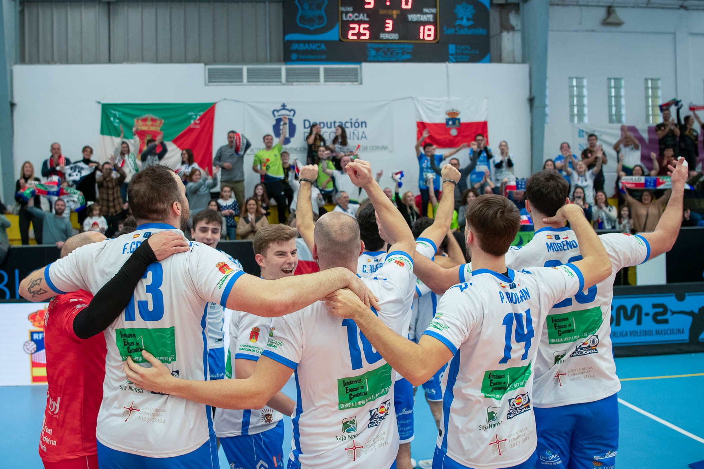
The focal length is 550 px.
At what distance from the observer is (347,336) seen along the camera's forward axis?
93.3 inches

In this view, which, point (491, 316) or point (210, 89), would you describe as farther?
point (210, 89)

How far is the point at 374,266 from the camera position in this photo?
4156 millimetres

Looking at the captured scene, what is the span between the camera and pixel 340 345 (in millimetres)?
2355

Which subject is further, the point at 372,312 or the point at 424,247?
the point at 424,247

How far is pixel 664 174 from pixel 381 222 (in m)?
14.8

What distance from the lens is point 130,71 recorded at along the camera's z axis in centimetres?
1438

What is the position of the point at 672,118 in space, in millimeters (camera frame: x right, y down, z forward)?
(9268, -3353, 15791)

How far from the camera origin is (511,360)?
8.24ft

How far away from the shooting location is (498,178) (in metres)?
14.3

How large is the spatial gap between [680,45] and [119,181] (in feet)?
55.1

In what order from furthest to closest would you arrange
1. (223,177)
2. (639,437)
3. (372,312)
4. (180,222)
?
(223,177), (639,437), (180,222), (372,312)

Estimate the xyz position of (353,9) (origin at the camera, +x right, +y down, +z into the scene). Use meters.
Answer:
(0.05, -6.01, 14.63)

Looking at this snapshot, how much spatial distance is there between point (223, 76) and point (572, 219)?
1332 cm

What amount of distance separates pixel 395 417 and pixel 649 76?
1761 cm

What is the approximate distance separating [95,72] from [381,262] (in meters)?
13.0

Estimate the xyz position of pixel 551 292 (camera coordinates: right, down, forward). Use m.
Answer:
(0.96, 0.28, 2.64)

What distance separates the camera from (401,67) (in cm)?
1516

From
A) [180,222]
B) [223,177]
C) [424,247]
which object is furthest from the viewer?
[223,177]

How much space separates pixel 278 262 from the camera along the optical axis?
3.52 metres

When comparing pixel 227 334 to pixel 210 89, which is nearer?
pixel 227 334

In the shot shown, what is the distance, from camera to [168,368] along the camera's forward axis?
96.2 inches

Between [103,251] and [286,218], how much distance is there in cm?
1057
